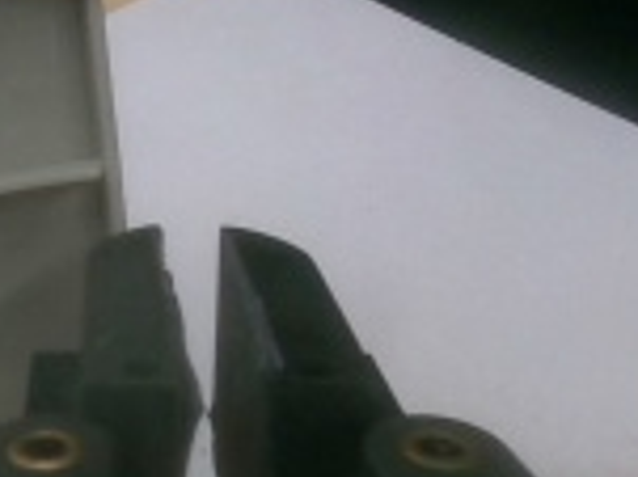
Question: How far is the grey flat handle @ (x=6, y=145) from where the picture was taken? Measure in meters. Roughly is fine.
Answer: Approx. 0.12 m.

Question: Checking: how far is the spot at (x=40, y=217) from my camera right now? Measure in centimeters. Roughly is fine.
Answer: Approx. 12 cm.

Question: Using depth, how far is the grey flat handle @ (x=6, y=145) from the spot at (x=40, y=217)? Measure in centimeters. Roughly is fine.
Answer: Approx. 1 cm.

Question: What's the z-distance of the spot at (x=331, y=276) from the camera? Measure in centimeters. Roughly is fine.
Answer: Approx. 33 cm.

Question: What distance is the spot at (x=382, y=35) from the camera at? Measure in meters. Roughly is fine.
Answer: Approx. 0.47 m.

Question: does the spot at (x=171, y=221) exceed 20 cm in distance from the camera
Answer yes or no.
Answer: Yes.

